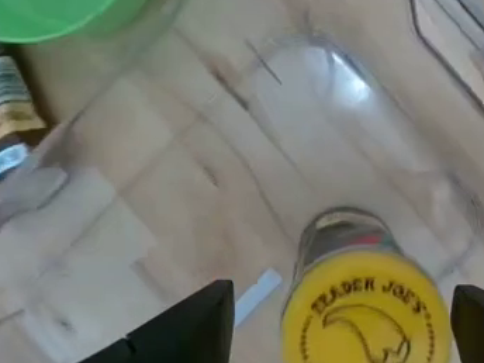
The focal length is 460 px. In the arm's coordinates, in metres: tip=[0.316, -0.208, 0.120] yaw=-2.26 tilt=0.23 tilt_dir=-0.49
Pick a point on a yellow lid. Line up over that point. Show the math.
Yellow lid: at (366, 334)
Spot straight below the gripper: (344, 285)
Gap right in the image ≈ 0.006 m
Gap up in the image ≈ -0.013 m
Image right, in the arm's axes = (cos(yaw), sin(yaw)) = (cos(-2.26), sin(-2.26)) = (-0.636, -0.772)
Image up, in the arm's axes = (-sin(yaw), cos(yaw)) = (0.772, -0.636)
Move = gap right × image right + gap up × image up = 0.006 × (-0.636, -0.772) + (-0.013) × (0.772, -0.636) = (-0.014, 0.004) m
Goal = tip + move = (0.316, -0.208) + (-0.014, 0.004) = (0.302, -0.204) m
Distance to move = √((-0.014)² + 0.004²) = 0.015 m
Lined up already (within 0.02 m)? 0.015 < 0.02, so yes
